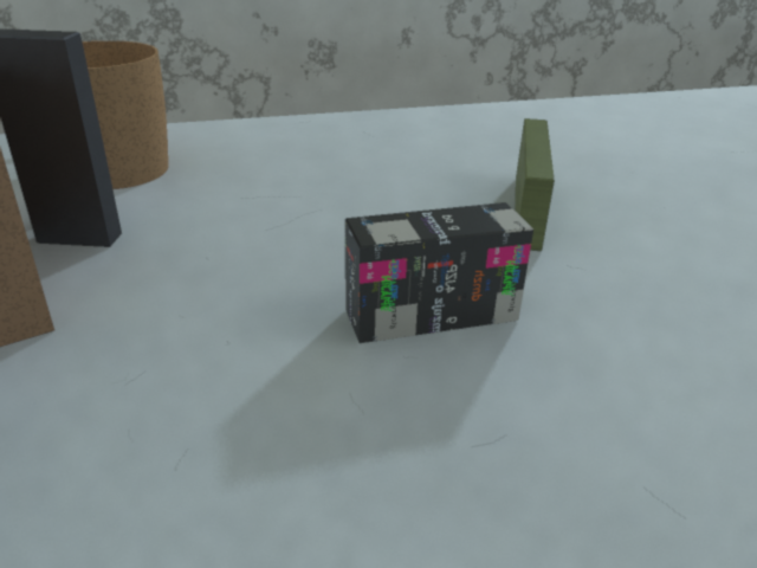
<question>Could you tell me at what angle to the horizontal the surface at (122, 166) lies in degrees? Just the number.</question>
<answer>84</answer>
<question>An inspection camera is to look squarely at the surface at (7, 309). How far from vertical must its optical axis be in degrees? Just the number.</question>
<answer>90</answer>
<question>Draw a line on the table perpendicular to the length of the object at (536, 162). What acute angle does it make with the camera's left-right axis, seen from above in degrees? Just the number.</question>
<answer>10</answer>
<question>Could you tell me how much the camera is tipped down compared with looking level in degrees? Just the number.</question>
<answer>32</answer>
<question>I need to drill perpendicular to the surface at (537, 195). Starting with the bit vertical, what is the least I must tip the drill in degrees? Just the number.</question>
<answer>90</answer>
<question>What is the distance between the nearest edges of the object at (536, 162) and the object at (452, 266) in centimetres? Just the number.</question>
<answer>4.7</answer>
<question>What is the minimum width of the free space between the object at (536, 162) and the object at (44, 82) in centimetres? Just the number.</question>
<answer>22.1</answer>
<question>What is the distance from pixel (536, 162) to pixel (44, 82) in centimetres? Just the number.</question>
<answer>25.3</answer>
